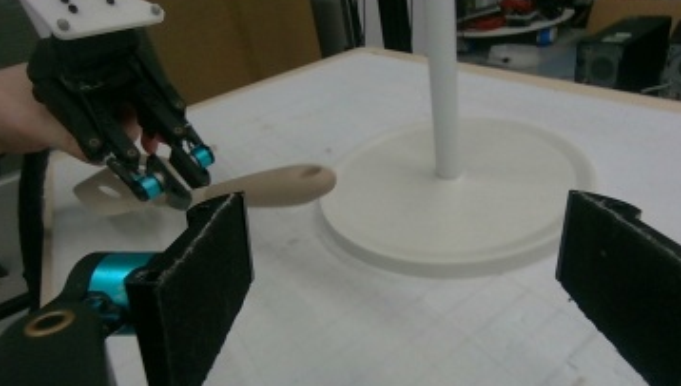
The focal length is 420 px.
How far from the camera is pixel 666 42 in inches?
61.67

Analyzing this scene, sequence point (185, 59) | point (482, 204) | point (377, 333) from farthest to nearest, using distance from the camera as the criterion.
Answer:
point (185, 59), point (482, 204), point (377, 333)

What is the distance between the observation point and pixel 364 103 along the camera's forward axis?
20.44 inches

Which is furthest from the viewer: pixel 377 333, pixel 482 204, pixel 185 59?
pixel 185 59

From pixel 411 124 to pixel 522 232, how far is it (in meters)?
0.192

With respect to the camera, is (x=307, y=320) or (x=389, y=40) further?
(x=389, y=40)

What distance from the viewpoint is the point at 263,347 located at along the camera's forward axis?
231 millimetres

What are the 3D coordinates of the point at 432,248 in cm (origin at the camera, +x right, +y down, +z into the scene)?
(5.8, 3.4, 25.4)

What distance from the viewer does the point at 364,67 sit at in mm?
653

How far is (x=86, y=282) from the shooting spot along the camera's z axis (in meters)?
0.073

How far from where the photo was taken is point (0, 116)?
298 millimetres

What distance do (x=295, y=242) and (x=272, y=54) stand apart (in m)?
1.897

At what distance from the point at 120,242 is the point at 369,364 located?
25.2 centimetres

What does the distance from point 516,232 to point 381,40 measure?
4.725 feet

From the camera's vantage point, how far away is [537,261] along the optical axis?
0.788 ft

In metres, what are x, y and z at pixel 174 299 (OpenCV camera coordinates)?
(-0.027, 0.017, 0.068)

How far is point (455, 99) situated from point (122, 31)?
228 mm

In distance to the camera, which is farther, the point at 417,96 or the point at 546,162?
the point at 417,96

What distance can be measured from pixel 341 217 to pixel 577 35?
3.213 meters

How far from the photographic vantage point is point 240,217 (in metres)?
0.097

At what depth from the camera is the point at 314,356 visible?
0.218 meters

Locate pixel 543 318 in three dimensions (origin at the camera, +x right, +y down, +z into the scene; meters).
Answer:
(0.105, 0.065, 0.208)
